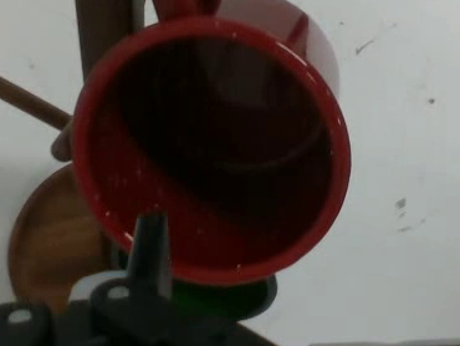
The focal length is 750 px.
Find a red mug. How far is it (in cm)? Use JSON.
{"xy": [209, 123], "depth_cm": 33.8}
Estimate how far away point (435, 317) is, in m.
0.478
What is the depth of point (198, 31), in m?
0.233
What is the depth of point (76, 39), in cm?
56.6
